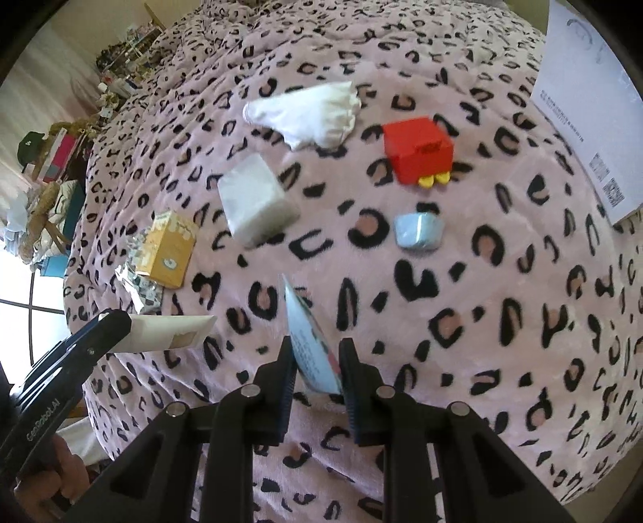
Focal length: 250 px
Input: Estimate depth: the pale blue tube at 312,342.
Output: about 9.7 centimeters
Input: Please report the distance between the lens and point 444,247.
Output: about 18.0 centimeters
Input: Which of these two is further from the camera: point 191,382, point 219,97?
Output: point 219,97
Input: What depth would a depth sensor at the camera report for point 316,351?
Output: about 9.6 centimeters
